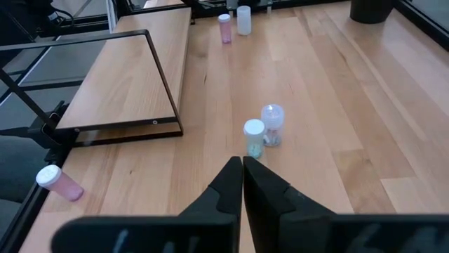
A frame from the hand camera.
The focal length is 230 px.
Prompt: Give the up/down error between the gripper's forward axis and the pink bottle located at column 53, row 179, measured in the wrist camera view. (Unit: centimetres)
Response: 10.7 cm down

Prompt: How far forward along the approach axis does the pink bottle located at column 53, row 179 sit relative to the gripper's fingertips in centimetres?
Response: 14.5 cm

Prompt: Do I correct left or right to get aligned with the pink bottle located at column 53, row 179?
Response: Left

